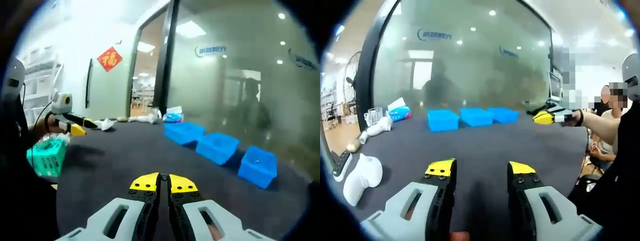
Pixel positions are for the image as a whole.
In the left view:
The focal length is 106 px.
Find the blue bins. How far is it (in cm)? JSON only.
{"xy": [184, 133], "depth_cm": 39.0}
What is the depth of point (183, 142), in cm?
40.1
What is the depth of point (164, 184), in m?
0.205
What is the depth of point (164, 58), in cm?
81.5
